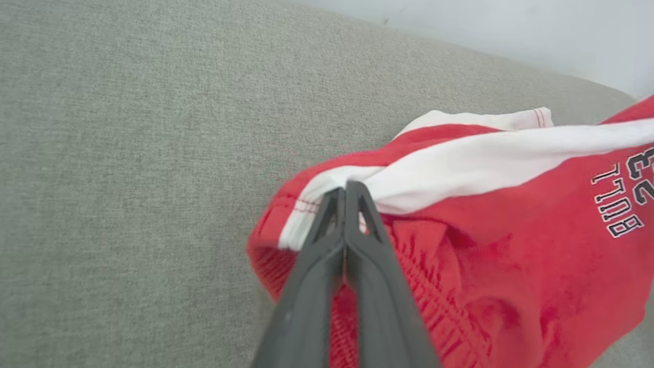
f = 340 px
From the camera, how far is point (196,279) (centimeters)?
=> 13.5
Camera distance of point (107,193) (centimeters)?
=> 13.7
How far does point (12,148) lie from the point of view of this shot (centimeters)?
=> 13.2
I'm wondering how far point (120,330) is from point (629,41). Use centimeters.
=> 76.2
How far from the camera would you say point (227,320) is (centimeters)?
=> 13.3
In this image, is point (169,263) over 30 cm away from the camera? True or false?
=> false
